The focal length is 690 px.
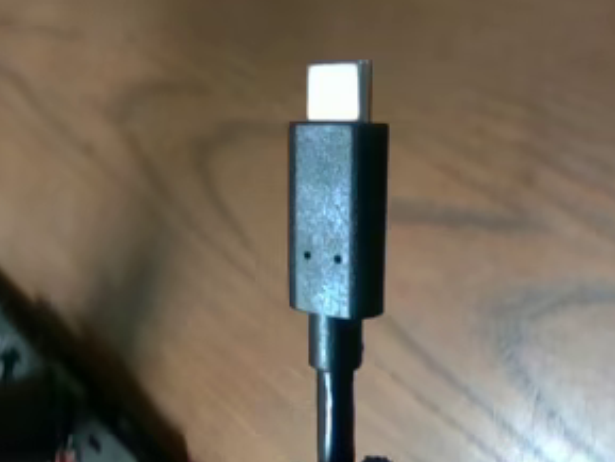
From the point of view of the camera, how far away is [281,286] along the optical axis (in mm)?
351

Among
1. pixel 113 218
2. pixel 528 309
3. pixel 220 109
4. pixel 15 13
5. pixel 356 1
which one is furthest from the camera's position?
pixel 15 13

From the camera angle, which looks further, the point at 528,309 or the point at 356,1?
the point at 356,1

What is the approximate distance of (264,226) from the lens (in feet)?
1.19

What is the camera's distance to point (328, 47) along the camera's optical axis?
1.133 ft

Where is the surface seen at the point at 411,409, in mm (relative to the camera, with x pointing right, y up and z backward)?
(45, -77, -293)

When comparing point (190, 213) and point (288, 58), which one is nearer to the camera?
point (288, 58)

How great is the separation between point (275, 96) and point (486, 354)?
0.17m

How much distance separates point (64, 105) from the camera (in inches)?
20.02

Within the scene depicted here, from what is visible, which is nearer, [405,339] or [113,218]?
[405,339]

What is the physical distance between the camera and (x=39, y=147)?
52.8 cm

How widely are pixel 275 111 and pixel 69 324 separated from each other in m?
0.23

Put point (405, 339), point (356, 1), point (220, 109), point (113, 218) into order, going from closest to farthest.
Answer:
point (405, 339) → point (356, 1) → point (220, 109) → point (113, 218)

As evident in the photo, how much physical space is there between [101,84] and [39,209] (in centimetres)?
11.2

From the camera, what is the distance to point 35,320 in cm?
50.3

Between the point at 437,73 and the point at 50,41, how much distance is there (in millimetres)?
346

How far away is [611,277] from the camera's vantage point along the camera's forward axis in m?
0.24

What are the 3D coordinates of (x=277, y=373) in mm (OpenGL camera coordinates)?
(-15, -72, -346)

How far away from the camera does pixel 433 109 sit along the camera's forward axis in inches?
11.86

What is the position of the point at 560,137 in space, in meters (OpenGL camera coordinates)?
(0.096, 0.035, -0.263)

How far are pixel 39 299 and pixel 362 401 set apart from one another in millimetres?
301

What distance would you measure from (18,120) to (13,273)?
122mm

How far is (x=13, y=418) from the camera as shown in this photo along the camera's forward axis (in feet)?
1.33
